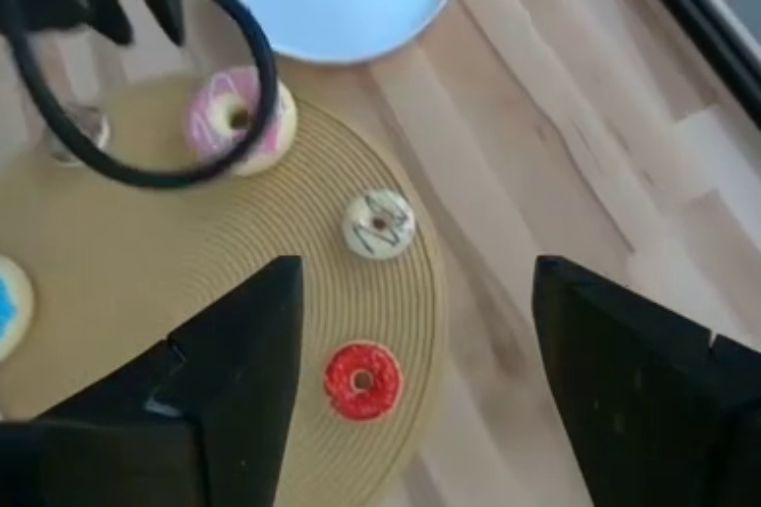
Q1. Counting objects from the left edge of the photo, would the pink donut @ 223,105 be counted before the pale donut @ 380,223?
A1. Yes

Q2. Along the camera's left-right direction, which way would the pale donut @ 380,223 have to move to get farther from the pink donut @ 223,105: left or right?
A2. Right

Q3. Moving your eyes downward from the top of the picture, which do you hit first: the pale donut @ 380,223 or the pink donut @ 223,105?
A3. The pink donut

